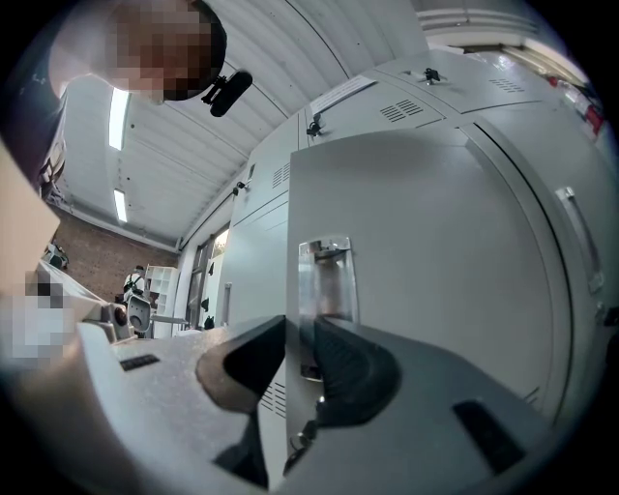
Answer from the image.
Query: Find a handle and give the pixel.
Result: (324, 276)
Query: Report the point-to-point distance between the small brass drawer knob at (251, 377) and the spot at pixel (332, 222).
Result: small brass drawer knob not visible
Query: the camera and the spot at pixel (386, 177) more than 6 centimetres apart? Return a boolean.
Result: true
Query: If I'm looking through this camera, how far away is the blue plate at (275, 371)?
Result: not in the image
